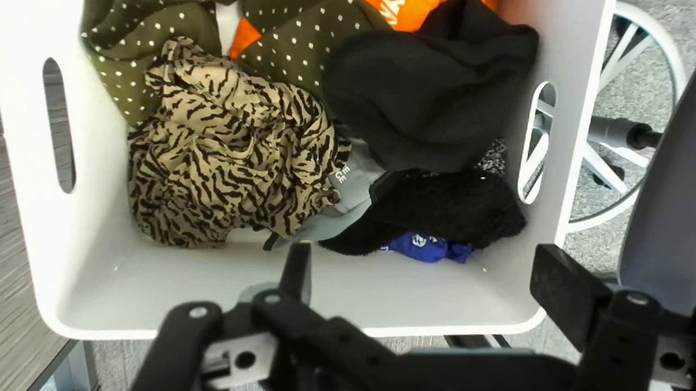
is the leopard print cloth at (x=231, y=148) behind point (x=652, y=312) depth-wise yes
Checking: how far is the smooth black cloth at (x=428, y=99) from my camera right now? 0.334 m
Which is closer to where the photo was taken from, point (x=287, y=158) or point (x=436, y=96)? point (x=436, y=96)
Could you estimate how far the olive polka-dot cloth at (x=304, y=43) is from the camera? 0.345 m
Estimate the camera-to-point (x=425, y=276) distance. 0.415 m
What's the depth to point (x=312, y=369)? 0.092 m
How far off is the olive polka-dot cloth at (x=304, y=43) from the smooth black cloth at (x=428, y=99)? 0.112 m
